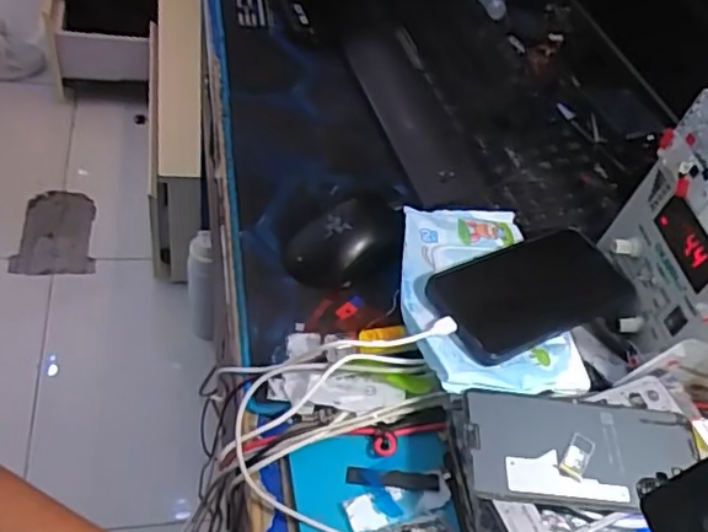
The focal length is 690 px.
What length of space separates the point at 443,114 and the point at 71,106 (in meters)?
1.57

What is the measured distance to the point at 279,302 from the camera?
0.54m

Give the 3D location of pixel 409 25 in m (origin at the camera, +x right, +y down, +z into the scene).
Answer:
(0.064, -0.272, 0.804)

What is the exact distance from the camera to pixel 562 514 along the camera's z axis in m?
0.41

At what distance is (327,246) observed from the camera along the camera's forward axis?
557mm

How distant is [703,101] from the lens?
0.47 metres

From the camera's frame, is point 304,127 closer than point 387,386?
No

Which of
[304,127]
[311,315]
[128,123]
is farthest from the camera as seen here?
[128,123]

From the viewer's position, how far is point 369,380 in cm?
48.9

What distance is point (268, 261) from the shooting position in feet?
1.83

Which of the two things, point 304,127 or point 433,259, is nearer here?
point 433,259

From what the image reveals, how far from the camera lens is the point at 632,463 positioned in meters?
0.43

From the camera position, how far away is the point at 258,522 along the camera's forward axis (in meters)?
0.43

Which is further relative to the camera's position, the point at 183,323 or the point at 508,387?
the point at 183,323

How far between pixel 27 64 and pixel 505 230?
1915 mm

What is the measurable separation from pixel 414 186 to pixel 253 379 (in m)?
0.26

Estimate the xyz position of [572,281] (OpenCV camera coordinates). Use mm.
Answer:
(172, 13, 538)

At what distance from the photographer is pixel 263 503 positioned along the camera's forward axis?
43.2 centimetres

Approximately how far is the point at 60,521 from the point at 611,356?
0.40 metres

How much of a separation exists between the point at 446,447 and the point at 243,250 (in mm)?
232

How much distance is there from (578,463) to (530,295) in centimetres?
14.3

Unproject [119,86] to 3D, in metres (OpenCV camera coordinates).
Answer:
(-0.625, -0.477, 1.913)

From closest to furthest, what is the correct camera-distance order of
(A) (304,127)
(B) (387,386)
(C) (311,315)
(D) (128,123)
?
(B) (387,386), (C) (311,315), (A) (304,127), (D) (128,123)
